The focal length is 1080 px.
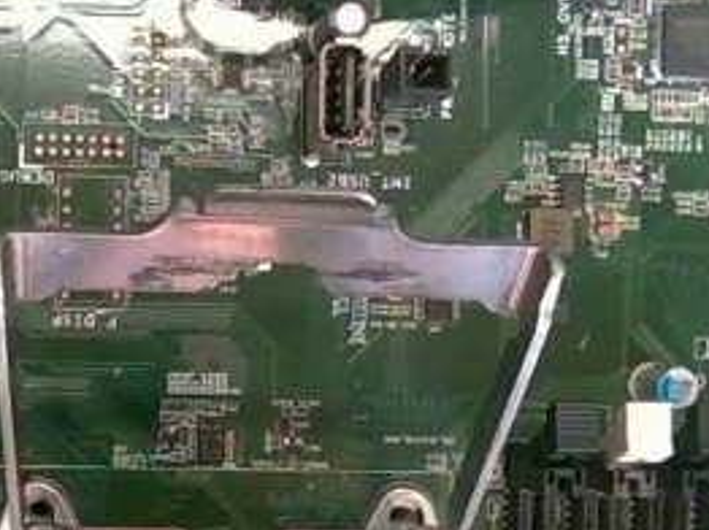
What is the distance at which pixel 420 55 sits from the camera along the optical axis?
16.5cm

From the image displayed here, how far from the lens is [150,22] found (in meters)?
0.166

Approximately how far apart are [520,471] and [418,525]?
1.8cm

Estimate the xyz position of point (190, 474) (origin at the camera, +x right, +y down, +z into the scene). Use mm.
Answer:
(-25, 32, 160)

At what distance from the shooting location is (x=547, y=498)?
0.168 m

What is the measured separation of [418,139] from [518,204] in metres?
0.019

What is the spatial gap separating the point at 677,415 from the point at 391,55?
0.067 metres

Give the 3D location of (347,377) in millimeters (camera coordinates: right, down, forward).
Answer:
(-1, 17, 167)

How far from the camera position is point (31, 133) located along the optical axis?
16.0cm

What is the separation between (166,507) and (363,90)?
67mm

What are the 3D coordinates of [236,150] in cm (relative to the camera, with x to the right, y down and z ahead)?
(-1.8, -1.7, 16.7)

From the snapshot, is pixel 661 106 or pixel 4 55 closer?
pixel 4 55

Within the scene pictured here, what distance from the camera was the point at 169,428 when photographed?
0.160 metres

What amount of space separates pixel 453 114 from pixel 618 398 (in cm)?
5.1

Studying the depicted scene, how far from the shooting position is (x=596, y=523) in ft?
0.556

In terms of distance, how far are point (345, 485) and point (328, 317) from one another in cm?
2.6

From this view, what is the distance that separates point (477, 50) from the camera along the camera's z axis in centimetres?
17.6

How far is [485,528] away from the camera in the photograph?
0.169 meters

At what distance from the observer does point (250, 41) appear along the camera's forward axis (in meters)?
0.169
